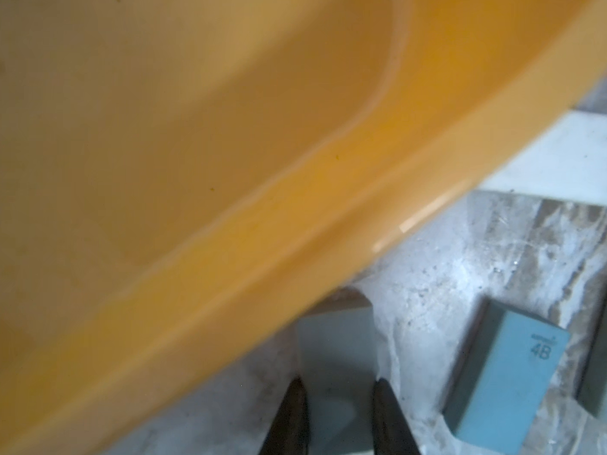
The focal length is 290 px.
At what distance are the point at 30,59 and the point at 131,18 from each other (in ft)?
0.094

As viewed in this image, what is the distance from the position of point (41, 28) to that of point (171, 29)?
0.033 metres

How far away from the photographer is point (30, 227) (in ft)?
0.313

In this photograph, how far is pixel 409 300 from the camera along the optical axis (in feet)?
0.309

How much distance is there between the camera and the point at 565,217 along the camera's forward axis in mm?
87

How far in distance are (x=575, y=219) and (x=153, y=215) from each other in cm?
13.6

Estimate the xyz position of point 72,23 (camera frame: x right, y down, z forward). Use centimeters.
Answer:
(-6.1, -5.1, 8.7)

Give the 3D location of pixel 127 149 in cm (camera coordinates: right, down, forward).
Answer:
(-4.9, -2.1, 9.1)

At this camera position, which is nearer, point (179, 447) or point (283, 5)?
point (283, 5)

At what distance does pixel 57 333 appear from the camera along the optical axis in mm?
97

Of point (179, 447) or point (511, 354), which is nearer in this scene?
point (511, 354)

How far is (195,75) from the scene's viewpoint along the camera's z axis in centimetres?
8.7

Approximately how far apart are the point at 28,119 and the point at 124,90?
0.089 feet

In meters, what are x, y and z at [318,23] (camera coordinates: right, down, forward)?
(0.005, -0.053, 0.081)

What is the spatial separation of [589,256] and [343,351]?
0.298 ft

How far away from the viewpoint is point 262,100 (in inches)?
3.32

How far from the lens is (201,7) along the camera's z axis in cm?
8.4

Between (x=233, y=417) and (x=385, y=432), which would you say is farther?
(x=233, y=417)

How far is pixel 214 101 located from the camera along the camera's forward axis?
0.086 m

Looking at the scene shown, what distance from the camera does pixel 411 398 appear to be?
98 mm

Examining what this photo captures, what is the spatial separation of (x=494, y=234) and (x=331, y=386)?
0.070 meters
